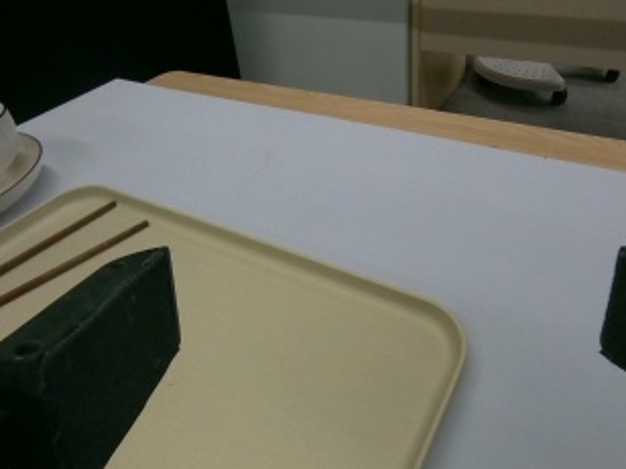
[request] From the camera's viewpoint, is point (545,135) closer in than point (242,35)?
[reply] Yes.
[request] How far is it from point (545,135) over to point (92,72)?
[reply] 1.200 m.
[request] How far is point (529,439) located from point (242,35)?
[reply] 1.743 m.
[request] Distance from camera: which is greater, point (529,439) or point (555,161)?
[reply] Point (555,161).
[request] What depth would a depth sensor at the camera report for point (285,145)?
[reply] 0.460 m.
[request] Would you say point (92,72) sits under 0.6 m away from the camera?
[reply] No.
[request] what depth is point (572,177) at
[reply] 0.360 m.
